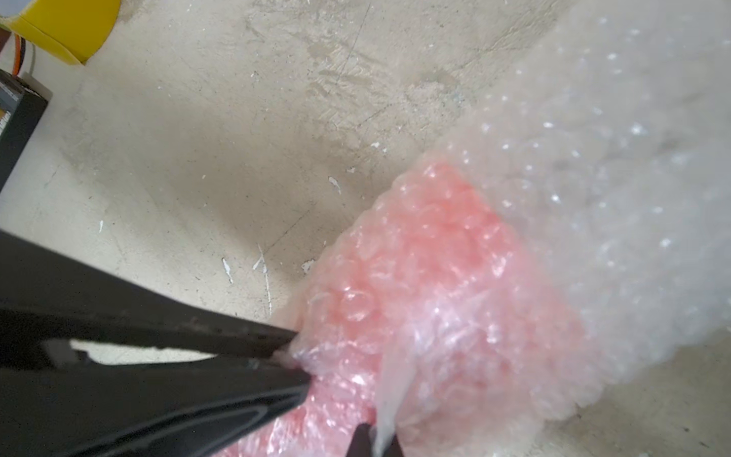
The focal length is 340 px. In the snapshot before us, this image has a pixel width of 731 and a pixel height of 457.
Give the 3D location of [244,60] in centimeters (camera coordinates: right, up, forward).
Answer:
(-8.8, 11.4, 25.9)

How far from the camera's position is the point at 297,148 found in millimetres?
225

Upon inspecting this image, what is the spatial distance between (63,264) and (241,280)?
0.462 feet

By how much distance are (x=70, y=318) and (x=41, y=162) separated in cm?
35.1

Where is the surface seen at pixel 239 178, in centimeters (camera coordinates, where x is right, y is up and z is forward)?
(-8.6, 3.1, 23.7)

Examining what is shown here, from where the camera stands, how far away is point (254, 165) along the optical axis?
23.5 centimetres

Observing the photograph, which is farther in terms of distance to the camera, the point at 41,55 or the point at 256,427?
the point at 41,55

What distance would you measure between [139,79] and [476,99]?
278mm

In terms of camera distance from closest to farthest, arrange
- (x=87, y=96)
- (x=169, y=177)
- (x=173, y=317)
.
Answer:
(x=173, y=317) → (x=169, y=177) → (x=87, y=96)

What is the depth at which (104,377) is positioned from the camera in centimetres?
6.8

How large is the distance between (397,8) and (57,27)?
0.958 feet

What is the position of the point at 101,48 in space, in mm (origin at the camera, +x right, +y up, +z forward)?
(-242, 152, 327)

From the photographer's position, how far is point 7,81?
1.114ft

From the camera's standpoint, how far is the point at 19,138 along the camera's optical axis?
334 millimetres

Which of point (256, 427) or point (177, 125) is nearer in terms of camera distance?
point (256, 427)

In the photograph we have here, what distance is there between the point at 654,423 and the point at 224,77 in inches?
12.35

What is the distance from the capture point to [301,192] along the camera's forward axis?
8.54 inches

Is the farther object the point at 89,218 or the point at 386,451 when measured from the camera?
the point at 89,218

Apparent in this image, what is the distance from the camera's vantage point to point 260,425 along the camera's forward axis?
9.9 centimetres

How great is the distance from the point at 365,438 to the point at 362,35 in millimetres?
218

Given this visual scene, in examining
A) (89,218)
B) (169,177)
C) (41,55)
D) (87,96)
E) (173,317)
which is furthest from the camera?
(41,55)

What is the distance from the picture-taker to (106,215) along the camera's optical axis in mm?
276

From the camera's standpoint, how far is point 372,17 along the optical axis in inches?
8.95
